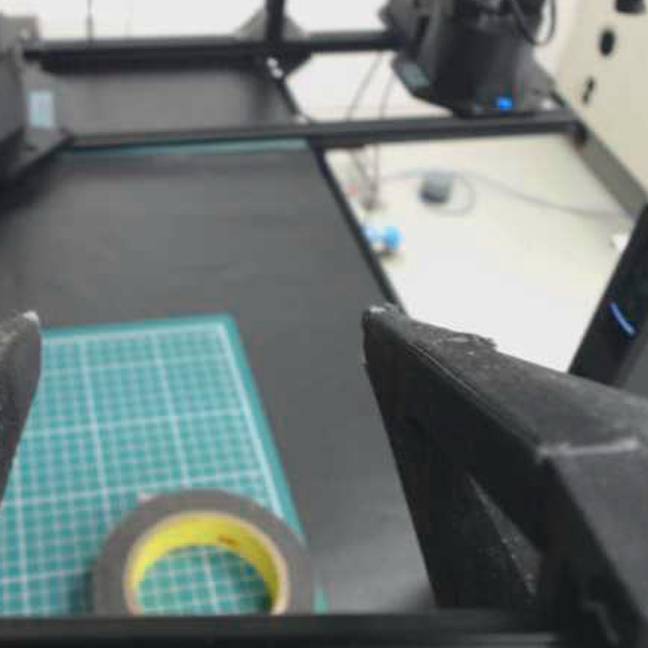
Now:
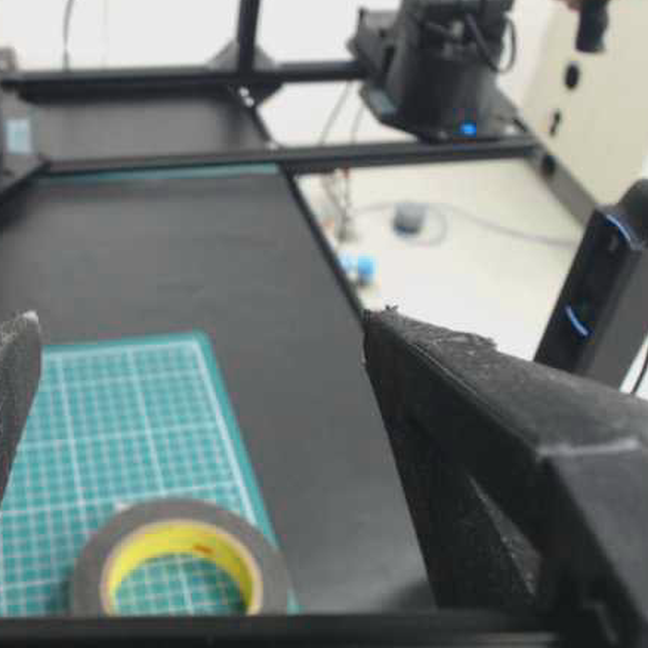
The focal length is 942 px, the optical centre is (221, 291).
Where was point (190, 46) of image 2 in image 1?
[216, 14]
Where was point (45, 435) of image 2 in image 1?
[67, 421]
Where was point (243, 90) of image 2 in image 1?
[271, 61]
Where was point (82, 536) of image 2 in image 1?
[105, 525]
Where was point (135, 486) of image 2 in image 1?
[159, 474]
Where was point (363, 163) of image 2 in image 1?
[394, 138]
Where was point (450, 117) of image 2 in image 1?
[485, 91]
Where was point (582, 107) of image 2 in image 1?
[617, 73]
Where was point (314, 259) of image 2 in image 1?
[343, 239]
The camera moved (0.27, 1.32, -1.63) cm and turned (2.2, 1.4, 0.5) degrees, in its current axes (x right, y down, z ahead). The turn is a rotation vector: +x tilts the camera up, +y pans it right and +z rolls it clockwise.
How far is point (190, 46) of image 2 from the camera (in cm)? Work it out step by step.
In image 1: (216, 14)
Lens distortion: small
With the camera's turn undone = (216, 14) rotated by (-2.2, -1.4, -0.5) degrees = (191, 53)
Parallax in y = 53 − 46 = 7 px, too small to triangulate
Depth ≈ 214.8 cm
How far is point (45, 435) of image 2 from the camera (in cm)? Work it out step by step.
In image 1: (67, 421)
Lens distortion: small
With the camera's turn undone = (67, 421) rotated by (-2.2, -1.4, -0.5) degrees = (44, 460)
Parallax in y = 460 − 435 = 25 px
Pixels from centre = 460 − 291 = 169 px
Depth = (focal length × move down − pixels from centre × move ahead) ÷ parallax = (942 × 1.32 − 169 × (-1.63)) ÷ 25 = (1243.44 − (-275.47)) ÷ 25 = 1518.91 ÷ 25 = 60.8 cm
